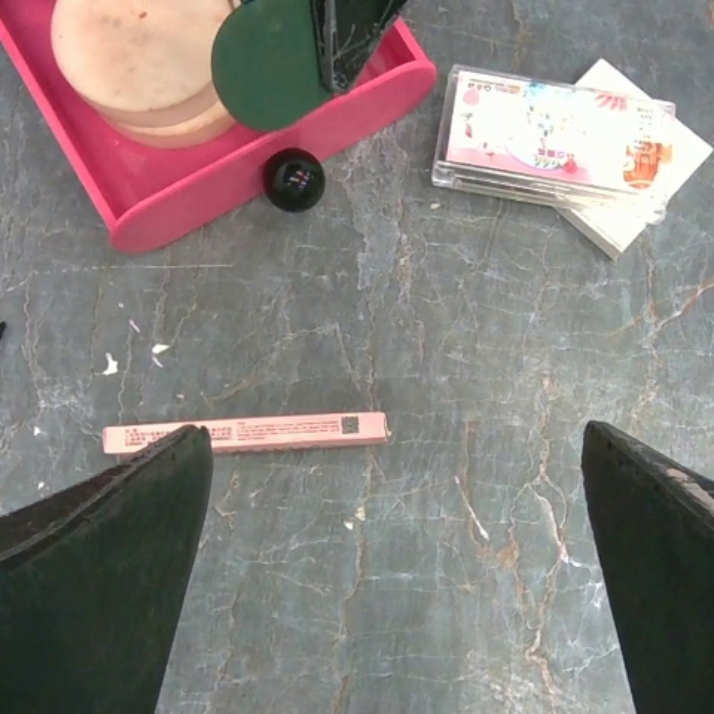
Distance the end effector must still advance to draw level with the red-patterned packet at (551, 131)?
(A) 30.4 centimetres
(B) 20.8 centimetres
(B)
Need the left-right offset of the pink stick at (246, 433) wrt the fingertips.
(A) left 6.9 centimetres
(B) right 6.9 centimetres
(A)
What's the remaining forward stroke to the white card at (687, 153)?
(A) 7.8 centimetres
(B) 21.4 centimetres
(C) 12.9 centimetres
(B)
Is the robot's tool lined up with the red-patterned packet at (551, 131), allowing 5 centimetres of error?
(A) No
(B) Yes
(A)
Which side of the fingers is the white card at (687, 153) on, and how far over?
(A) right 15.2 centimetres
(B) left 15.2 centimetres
(A)
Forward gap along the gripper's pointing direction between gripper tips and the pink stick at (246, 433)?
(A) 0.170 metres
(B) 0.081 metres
(B)
